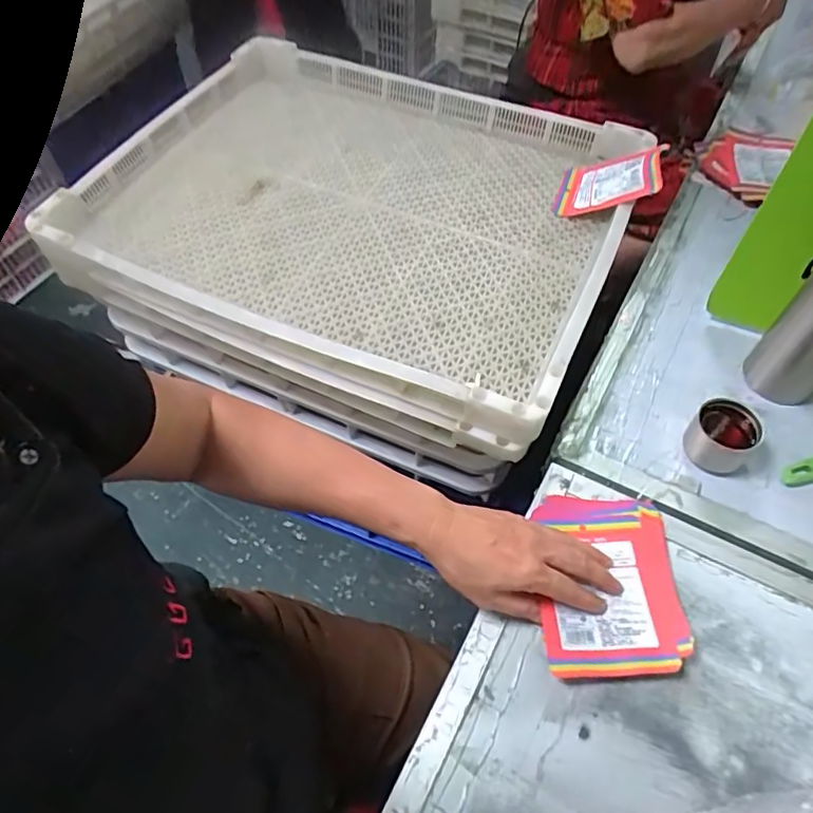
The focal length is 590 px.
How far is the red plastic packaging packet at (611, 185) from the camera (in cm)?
78.0
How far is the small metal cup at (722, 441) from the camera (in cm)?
58.8
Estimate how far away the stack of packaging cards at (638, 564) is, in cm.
52.6
